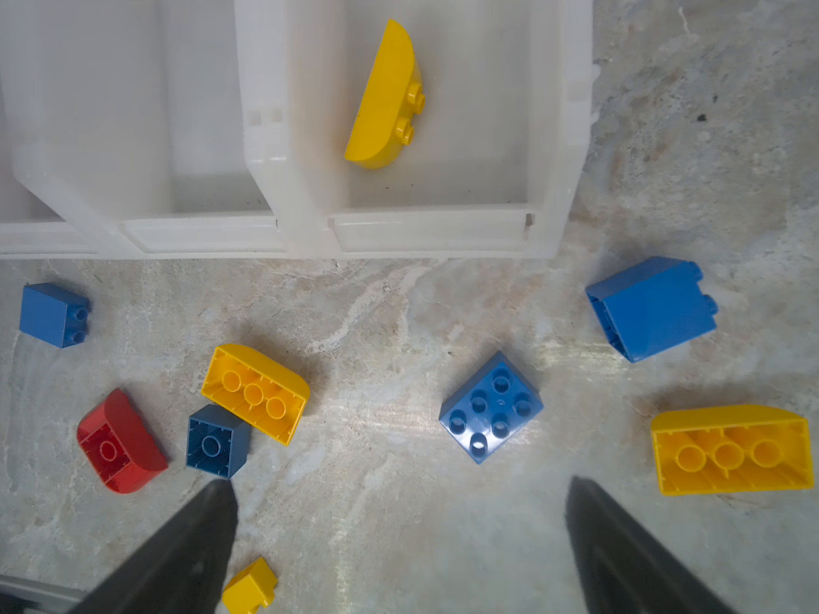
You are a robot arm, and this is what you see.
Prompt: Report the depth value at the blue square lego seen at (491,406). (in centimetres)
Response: 21.1

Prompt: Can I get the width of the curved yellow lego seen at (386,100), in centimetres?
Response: 3.2

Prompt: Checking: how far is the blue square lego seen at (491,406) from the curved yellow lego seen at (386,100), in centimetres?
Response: 15.7

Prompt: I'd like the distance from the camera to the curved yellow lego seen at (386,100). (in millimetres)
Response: 188

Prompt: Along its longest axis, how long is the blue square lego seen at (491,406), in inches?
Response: 2.0

